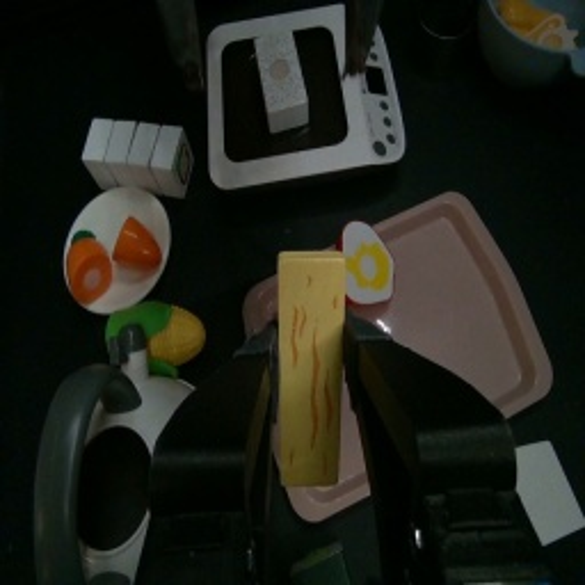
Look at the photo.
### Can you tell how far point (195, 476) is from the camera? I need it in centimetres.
7.1cm

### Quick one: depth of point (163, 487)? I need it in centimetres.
7.0cm

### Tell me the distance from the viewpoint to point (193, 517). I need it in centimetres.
7.1cm

